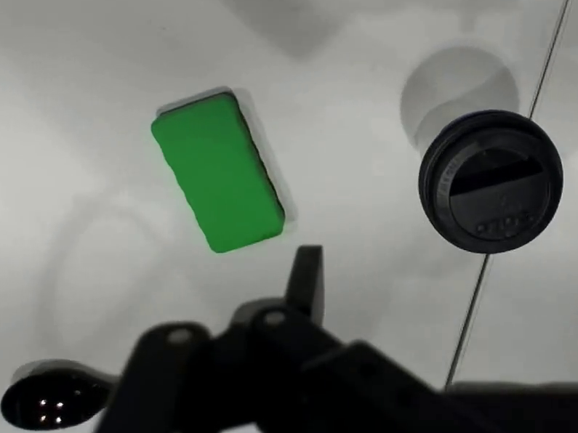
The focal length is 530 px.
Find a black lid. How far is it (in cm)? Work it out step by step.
Pixel: (491, 174)
Endpoints: (419, 181), (562, 181)
Size in pixels = 562 − 419 = 143 px
Real size ≈ 7.5 cm
Depth = focal length × real size ÷ size in pixels = 530 × 7.5 ÷ 143 = 27.8 cm
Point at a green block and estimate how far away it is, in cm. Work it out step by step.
Pixel: (201, 131)
Endpoints: (188, 103), (248, 244)
Size in pixels = √((248 − 188)² + (244 − 103)²) = 153 px
Real size ≈ 10.5 cm
Depth = focal length × real size ÷ size in pixels = 530 × 10.5 ÷ 153 = 36.4 cm
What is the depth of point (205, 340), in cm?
10.7
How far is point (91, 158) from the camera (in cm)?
36.6
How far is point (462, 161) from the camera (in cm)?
27.1
